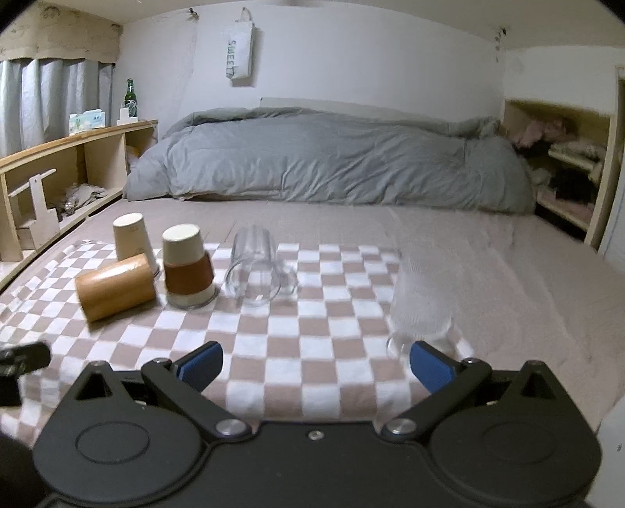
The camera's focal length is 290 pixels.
The surface at (118, 269) appears at a camera distance of 13 inches.
In this image, the depth of the surface at (411, 31) is roughly 41 inches.
Measured from the camera, the surface at (182, 102) is 46 inches away.
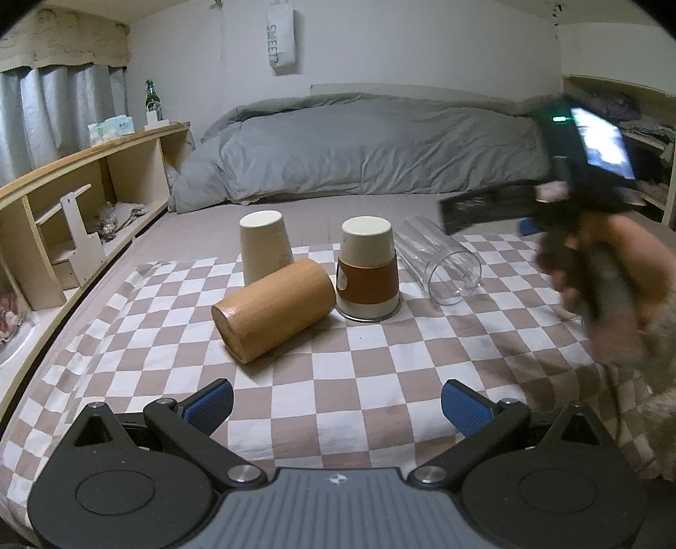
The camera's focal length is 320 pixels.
The surface at (376, 308) appears at a camera distance of 14 inches.
In this image, the depth of the surface at (353, 152) is roughly 38 inches.
Measured from the camera, the surface at (478, 132) is 41 inches away.
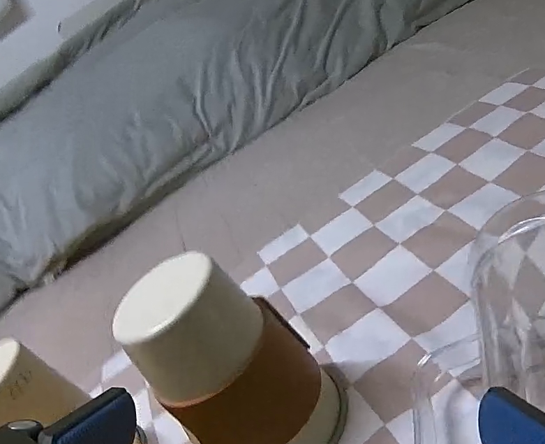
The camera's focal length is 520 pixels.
The surface at (388, 200) appears at a camera distance of 15 inches.
In this image, the depth of the surface at (119, 361) is roughly 16 inches.
Measured from the camera, the surface at (239, 229) is 26 inches away.
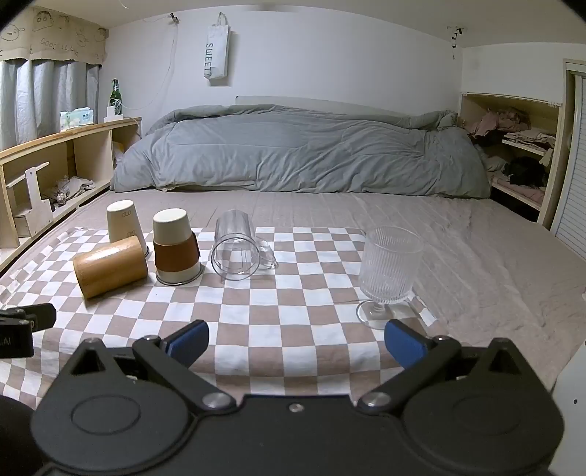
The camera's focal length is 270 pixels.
The surface at (437, 173) appears at a camera distance of 45 inches.
In this image, the depth of the surface at (210, 402) is roughly 2 inches.
Measured from the camera, the surface at (129, 77) is 42 inches away.
